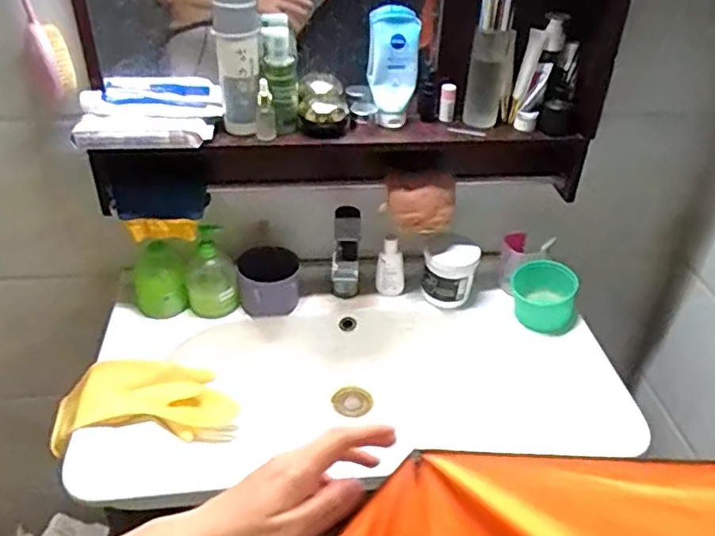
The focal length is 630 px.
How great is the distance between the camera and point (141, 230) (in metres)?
0.939

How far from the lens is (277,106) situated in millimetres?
945

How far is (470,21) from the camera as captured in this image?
3.146 ft

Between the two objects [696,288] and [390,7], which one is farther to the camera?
[696,288]

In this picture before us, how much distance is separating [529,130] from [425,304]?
1.138 ft

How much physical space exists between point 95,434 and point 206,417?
16.3 cm

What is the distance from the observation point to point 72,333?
3.676ft

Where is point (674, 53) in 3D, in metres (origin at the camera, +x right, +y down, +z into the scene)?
(0.530, -0.359, 1.050)

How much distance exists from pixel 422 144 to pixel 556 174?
23.8cm

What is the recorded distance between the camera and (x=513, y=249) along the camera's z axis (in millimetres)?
1141

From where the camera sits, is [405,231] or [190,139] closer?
[190,139]

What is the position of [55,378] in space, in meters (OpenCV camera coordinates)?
(-0.558, 0.205, 1.162)

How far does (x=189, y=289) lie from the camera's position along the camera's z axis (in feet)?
3.338

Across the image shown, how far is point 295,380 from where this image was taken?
1.064m

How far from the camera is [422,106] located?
39.74 inches

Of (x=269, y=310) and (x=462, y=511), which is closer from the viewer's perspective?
(x=462, y=511)

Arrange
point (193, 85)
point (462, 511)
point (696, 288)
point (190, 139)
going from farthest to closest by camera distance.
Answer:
1. point (696, 288)
2. point (193, 85)
3. point (190, 139)
4. point (462, 511)

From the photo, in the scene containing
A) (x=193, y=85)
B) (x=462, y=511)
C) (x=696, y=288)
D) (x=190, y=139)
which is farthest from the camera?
(x=696, y=288)

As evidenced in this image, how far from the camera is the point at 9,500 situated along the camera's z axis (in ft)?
4.199

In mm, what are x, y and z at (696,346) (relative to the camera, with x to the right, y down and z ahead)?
(617, 142, 1142)

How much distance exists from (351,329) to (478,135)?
0.392m

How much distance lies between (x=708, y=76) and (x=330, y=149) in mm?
664

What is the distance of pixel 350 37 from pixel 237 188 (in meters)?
0.311
